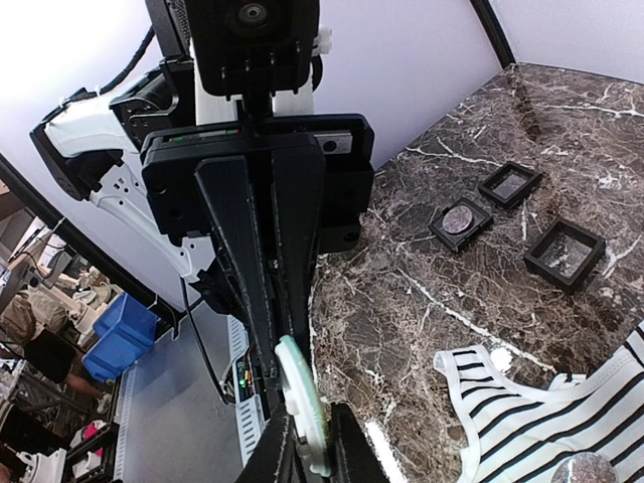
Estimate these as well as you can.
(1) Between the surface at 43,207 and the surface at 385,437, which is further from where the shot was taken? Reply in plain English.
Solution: the surface at 43,207
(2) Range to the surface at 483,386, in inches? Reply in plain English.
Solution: It's about 9.1 inches away.
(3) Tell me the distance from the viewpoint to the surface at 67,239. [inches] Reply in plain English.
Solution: About 23.4 inches from the camera.
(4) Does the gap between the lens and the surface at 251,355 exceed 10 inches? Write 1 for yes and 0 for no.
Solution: 1
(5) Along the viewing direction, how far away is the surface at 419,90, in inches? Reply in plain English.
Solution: Maybe 26.0 inches.
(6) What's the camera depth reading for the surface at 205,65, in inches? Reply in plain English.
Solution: Looks like 3.5 inches.
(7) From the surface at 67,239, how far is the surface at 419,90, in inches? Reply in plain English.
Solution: It comes to 31.7 inches.
